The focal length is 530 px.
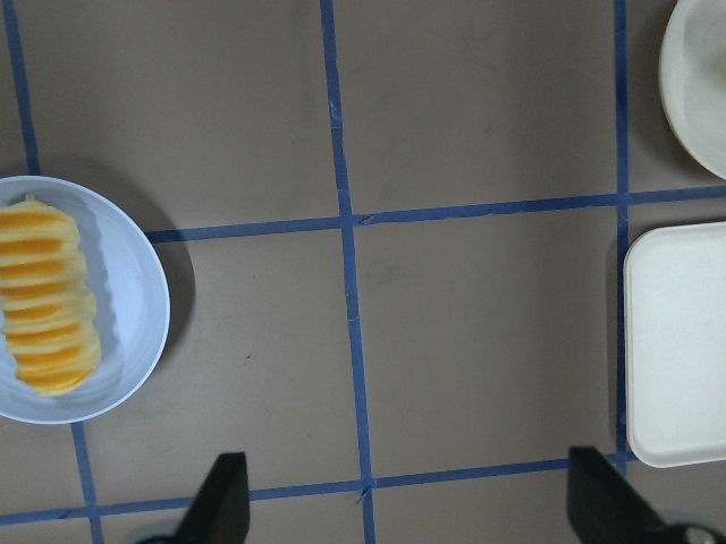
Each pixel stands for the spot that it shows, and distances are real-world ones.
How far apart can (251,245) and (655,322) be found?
362mm

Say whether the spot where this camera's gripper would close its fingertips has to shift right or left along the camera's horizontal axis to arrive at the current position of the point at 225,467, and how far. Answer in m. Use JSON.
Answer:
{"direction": "left", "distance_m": 0.048}

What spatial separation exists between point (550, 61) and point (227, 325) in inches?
13.69

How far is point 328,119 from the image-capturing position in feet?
1.406

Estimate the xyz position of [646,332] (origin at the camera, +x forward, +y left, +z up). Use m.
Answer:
(0.472, -0.251, -0.054)

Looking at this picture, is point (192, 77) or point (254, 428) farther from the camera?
point (254, 428)

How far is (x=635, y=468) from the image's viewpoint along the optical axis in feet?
1.620

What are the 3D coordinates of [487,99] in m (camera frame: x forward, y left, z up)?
(0.434, -0.100, 0.142)

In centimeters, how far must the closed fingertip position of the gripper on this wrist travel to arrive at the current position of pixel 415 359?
30.7

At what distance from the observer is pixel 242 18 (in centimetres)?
41.3

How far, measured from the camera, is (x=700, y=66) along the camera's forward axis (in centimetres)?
43.6

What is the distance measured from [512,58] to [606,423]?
13.18 inches

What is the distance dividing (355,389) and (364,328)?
5.6cm

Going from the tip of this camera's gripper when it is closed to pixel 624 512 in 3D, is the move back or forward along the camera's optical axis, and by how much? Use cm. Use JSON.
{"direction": "back", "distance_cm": 4.7}

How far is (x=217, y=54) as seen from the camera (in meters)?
0.416

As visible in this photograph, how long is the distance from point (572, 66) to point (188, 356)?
403mm

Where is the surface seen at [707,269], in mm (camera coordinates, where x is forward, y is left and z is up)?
(466, -303, 3)

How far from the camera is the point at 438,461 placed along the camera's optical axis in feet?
1.579

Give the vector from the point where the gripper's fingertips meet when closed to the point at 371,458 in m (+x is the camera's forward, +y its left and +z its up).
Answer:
(0.317, 0.006, -0.111)

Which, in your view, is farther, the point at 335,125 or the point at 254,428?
the point at 254,428

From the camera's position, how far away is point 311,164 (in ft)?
1.422

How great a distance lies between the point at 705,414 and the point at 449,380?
0.244 metres

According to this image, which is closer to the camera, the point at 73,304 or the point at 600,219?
the point at 73,304

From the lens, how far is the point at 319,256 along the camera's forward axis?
446 mm

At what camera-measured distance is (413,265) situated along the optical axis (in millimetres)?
452
